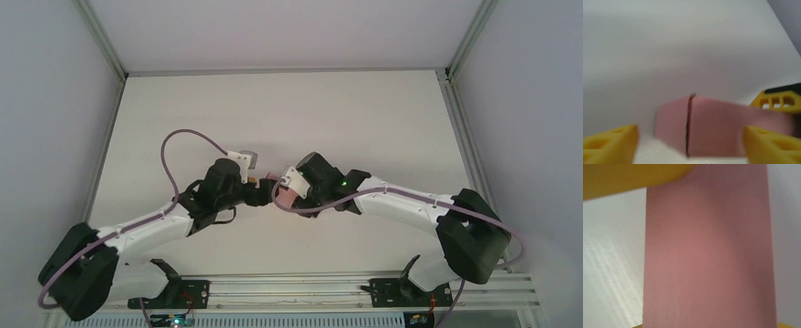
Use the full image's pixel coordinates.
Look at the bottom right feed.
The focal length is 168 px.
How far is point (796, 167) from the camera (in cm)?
16.7
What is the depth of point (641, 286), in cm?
14.1
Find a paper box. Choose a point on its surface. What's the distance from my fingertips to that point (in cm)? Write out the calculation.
Where the fingertips would meet: at (716, 322), depth ≈ 9.4 cm
Paper box: at (708, 263), depth ≈ 5.5 cm
Ahead = object depth - fingertip depth = 5.5 - 9.4 = -3.9 cm
Right of the fingertips ≈ -0.3 cm
Down from the fingertips ≈ -3.4 cm
Straight-line distance = √(ahead² + right² + down²) = √((-3.9)² + (-0.3)² + (-3.4)²) = 5.2 cm
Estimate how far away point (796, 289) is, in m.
0.155
